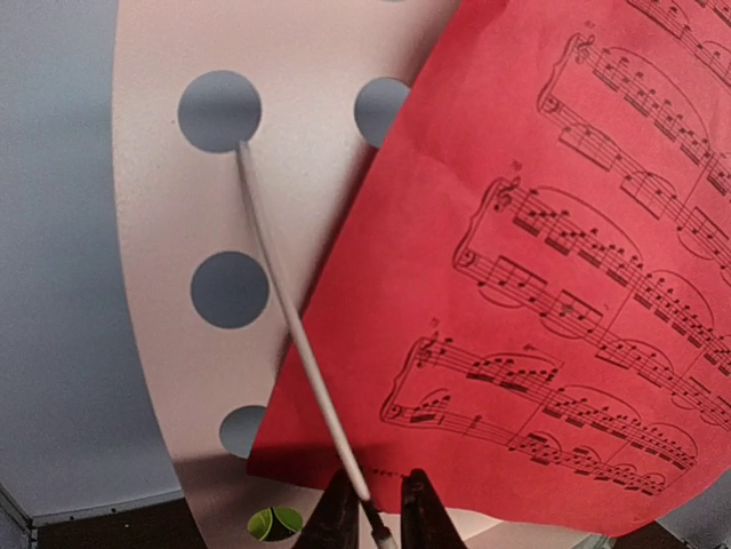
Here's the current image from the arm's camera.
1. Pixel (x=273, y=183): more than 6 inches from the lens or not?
No
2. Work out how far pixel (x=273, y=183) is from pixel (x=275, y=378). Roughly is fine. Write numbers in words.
Two inches
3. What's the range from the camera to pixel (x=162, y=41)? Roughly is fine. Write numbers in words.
Three inches
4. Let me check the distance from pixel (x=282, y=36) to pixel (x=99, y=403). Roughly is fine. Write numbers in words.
Twenty-five inches
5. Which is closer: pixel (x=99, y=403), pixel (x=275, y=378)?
Pixel (x=275, y=378)
